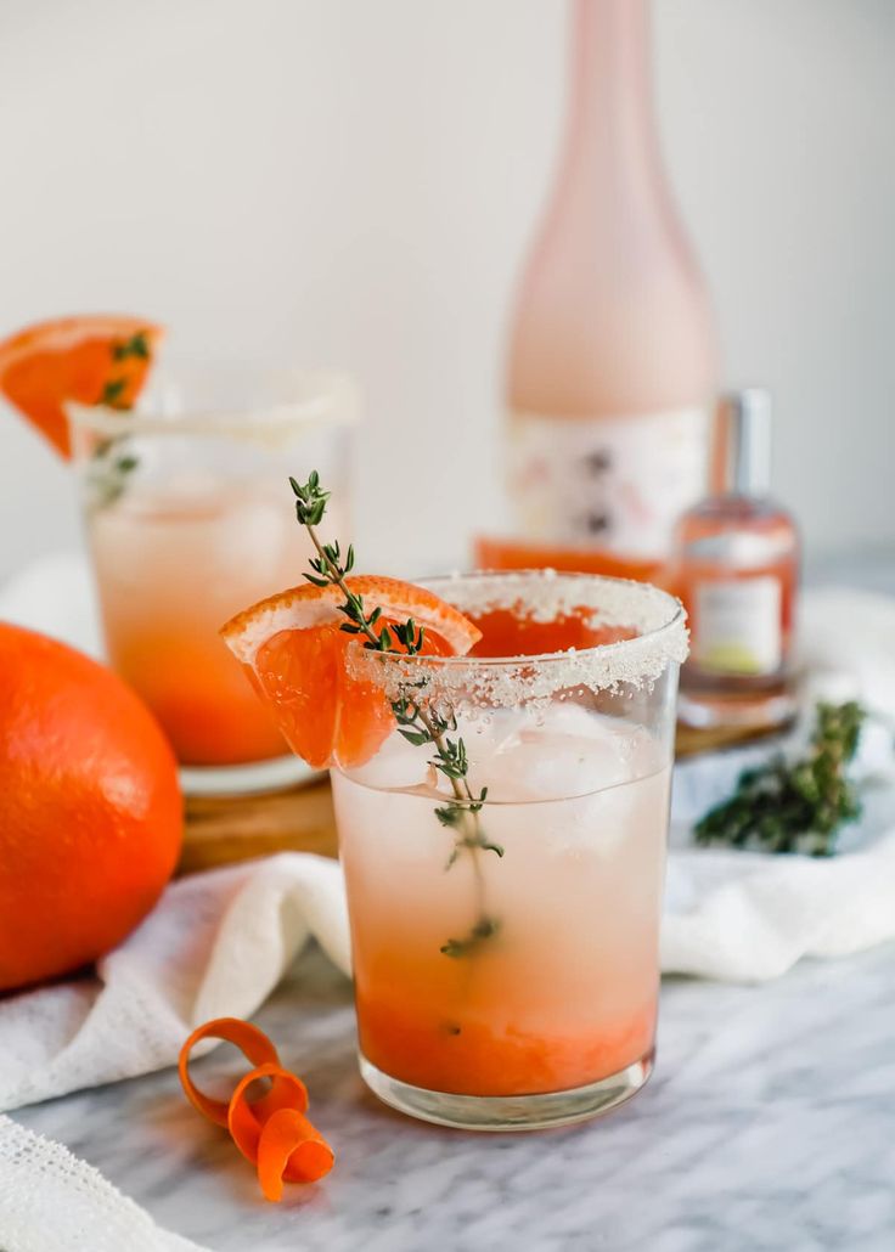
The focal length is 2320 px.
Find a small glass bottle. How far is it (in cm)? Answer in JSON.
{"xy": [738, 581], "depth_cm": 78.4}
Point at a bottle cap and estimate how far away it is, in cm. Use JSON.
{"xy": [747, 441], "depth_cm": 79.8}
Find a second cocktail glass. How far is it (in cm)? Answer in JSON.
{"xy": [206, 546], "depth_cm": 70.1}
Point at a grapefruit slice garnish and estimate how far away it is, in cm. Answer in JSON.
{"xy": [321, 663], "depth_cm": 52.9}
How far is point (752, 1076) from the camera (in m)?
0.572
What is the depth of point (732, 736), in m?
0.771
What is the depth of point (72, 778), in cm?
59.0
